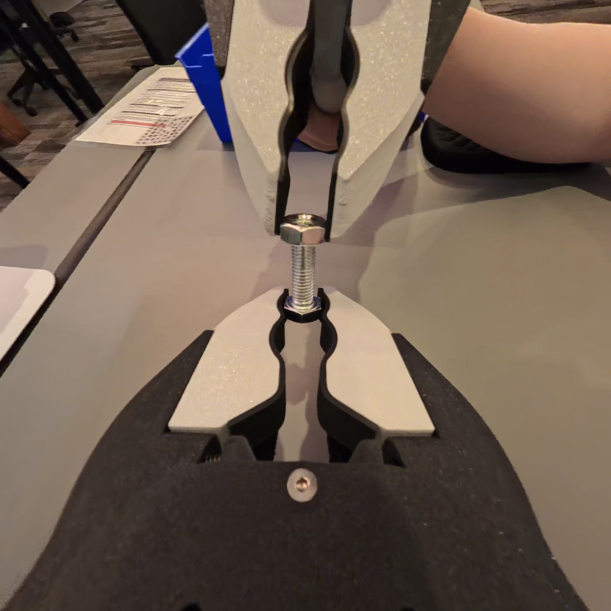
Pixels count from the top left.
**Question:** Who is nearer to the camera, the surface at (245, 355) or the surface at (404, 159)?
**Answer:** The surface at (245, 355).

**Question:** Please determine how far apart the surface at (185, 271) and the surface at (385, 25) are.
**Answer:** 251 mm.

**Question:** Identify whichever of the surface at (288, 63) and the surface at (185, 271) lies farther from the camera.
**Answer:** The surface at (185, 271).

**Question:** Camera distance of the surface at (385, 25)?
**Answer:** 86 mm.

**Question:** How far from the surface at (245, 355) is the surface at (288, 63)?
**Answer:** 102 mm.

